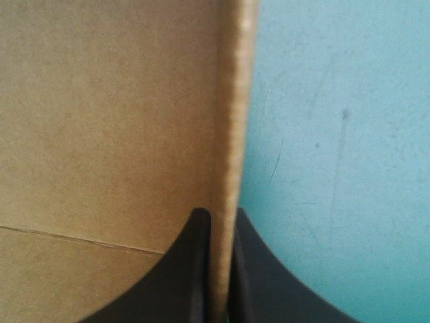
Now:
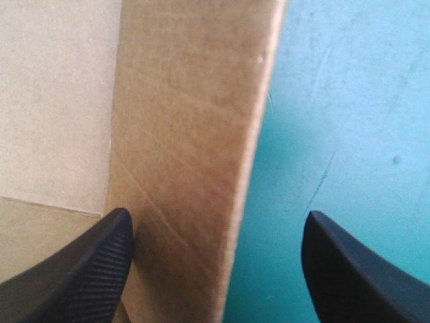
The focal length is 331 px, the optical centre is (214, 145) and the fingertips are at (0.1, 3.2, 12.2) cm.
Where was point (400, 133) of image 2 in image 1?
[317, 130]
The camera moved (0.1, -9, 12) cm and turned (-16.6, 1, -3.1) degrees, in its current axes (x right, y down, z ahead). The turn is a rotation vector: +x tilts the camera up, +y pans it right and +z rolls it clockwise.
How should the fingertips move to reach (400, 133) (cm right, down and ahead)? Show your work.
Same point in image 1: (317, 130)
Lens distortion: small
With the camera's turn undone = (317, 130) rotated by (16.6, -1, 3.1) degrees = (320, 36)
Parallax in y = 36 - 133 = -97 px
Pixels from centre = 36 - 145 = -109 px
Depth = (focal length * move down - pixels from centre * move ahead) / parallax = (331 * (-9) - (-109) * 12) / (-97) = (-2979 - (-1308)) / (-97) = -1671 / (-97) = 17.2 cm
Right of the camera = (x - centre x) * depth / focal length = (400 - 214) * 17.2 / 331 = 9.7 cm
Down from the camera = (y - centre y) * depth / focal length = (133 - 145) * 17.2 / 331 = -0.6 cm
Offset = (right, down, depth) - fingertips = (9.7, -0.6, 17.2) - (0.1, 3.2, 12.2) = (9.6, -3.8, 5.0) cm
Between the fingers? no
